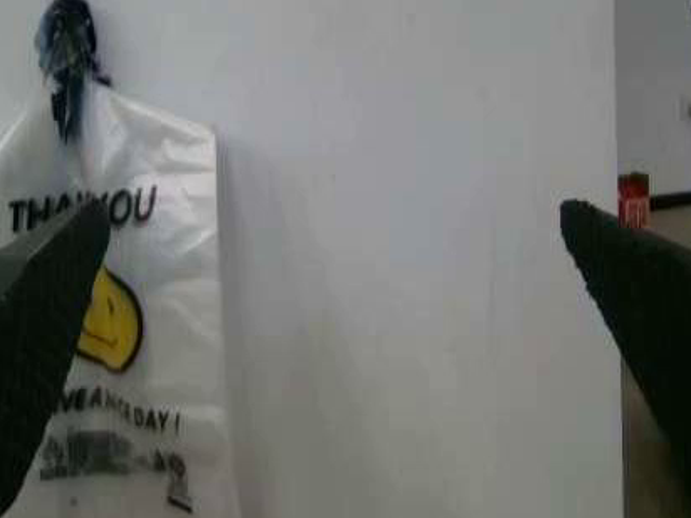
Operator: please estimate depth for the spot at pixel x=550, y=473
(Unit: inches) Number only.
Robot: 23.3
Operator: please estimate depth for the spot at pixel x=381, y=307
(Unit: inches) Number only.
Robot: 21.8
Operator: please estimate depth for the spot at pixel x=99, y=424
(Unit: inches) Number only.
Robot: 21.4
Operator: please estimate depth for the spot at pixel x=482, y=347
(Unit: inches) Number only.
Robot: 22.3
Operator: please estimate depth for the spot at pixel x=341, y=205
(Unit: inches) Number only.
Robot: 21.1
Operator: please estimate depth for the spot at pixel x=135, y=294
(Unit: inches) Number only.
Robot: 19.0
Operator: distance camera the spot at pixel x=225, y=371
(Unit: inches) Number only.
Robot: 18.4
